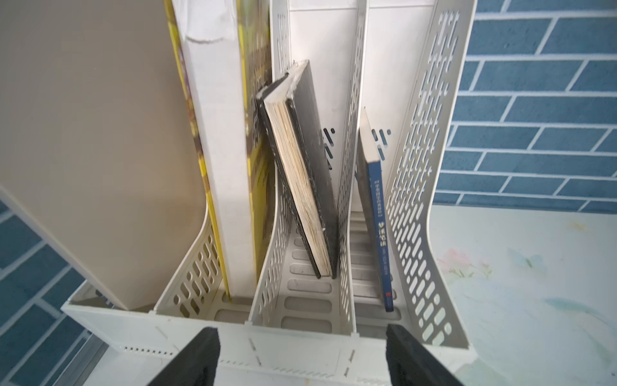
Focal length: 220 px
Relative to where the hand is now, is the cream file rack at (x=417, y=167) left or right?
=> right
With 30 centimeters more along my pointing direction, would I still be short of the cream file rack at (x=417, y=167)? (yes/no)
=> No.
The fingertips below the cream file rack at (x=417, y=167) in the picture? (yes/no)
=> Yes.
